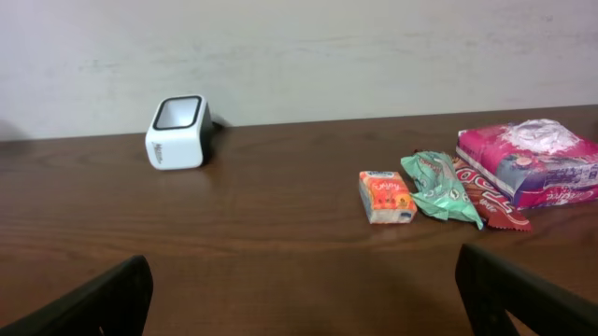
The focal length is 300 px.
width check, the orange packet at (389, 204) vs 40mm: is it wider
Yep.
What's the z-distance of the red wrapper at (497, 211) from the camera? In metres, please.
Roughly 0.322m.
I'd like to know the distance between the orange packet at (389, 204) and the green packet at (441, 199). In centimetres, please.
Roughly 5.7cm.
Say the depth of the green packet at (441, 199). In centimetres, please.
Roughly 33.4cm.
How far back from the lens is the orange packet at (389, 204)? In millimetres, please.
Roughly 338mm.
